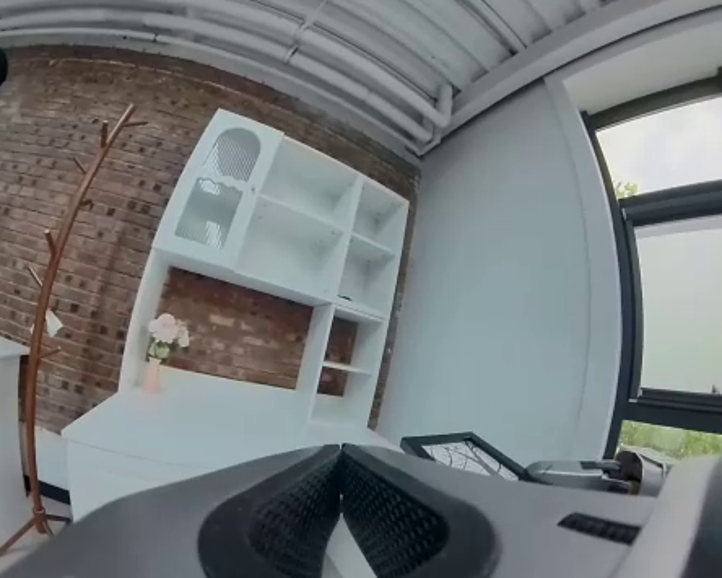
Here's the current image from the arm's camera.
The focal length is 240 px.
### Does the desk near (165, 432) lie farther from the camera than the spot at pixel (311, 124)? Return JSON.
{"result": false}

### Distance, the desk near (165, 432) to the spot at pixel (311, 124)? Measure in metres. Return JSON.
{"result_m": 1.701}

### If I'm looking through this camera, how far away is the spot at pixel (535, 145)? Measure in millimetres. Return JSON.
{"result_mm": 1082}

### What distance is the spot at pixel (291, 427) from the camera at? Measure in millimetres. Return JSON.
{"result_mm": 778}

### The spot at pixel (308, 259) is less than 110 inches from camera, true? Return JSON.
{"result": true}

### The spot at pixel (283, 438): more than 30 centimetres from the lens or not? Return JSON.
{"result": true}

